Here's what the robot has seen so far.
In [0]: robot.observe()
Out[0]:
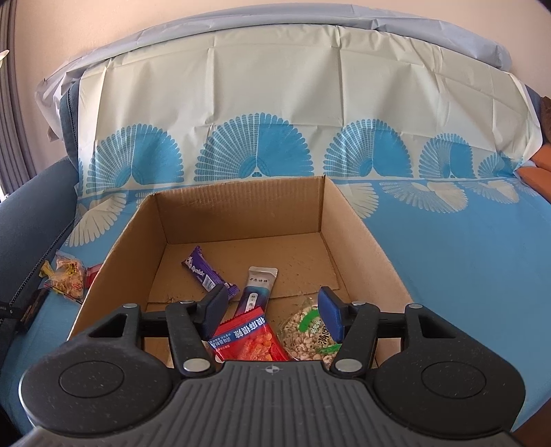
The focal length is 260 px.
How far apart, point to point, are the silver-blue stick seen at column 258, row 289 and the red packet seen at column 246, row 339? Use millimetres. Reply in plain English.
It comes to 94 millimeters.
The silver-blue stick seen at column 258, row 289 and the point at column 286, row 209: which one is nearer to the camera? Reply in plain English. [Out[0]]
Should be the silver-blue stick seen at column 258, row 289.
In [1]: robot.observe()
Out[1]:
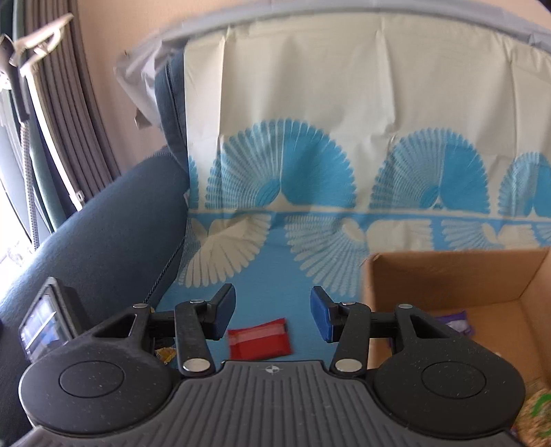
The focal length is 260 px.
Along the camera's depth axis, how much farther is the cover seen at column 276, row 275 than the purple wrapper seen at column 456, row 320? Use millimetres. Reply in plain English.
Just about 167 millimeters.
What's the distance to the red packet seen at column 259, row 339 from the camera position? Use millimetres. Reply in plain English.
The depth is 315 millimeters.
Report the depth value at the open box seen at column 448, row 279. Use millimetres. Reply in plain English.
Its depth is about 243 millimeters.
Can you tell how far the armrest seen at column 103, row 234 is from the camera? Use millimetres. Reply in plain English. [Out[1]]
The depth is 320 millimeters.
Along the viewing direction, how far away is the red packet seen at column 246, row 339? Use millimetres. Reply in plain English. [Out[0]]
232 millimeters, roughly.
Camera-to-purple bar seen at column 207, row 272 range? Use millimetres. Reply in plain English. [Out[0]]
Close to 333 millimeters.
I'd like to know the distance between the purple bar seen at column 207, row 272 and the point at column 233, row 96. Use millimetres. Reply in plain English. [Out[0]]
About 426 millimeters apart.
